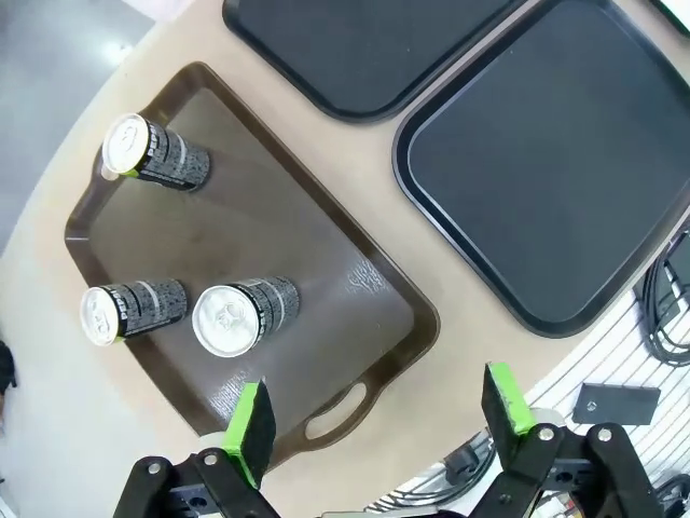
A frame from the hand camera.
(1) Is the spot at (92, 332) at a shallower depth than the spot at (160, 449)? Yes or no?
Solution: yes
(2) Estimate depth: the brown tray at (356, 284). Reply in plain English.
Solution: Around 369 millimetres.
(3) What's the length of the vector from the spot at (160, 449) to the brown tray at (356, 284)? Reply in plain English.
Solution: Best guess: 340 millimetres.
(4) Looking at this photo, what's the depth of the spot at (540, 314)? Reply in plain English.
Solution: 340 millimetres or so.
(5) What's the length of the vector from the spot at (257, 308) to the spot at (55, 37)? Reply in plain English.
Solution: I'd say 1679 millimetres.
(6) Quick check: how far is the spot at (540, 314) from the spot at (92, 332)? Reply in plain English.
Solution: Around 414 millimetres.
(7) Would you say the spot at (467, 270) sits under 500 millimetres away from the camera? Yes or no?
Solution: yes
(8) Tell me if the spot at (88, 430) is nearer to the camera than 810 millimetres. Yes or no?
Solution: yes
